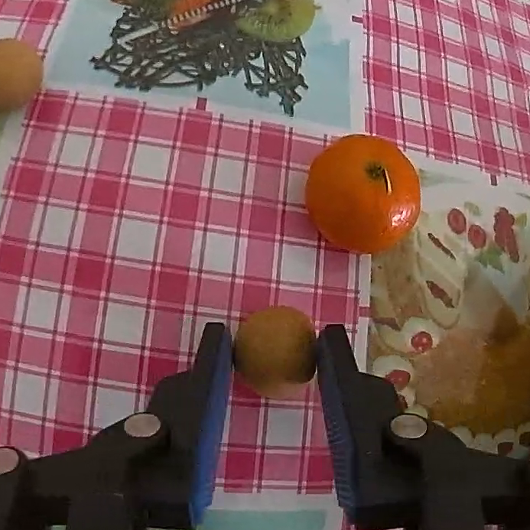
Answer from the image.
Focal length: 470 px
In a mirrored copy of this image, which would be further right, the tangerine near column 365, row 190 or the pale round fruit near column 8, row 69? -> the pale round fruit
Which of the tangerine near column 365, row 190 or the pale round fruit near column 8, row 69 sits with a smaller gap to the image's upper border? -> the pale round fruit
If detections are sorted by top-left-origin y in ascending order, which comes first, the pale round fruit near column 8, row 69 or the tangerine near column 365, row 190? -> the pale round fruit
Would the tangerine near column 365, row 190 have to move leftward in the image to sit directly above or below the pale round fruit near column 8, row 69? -> yes
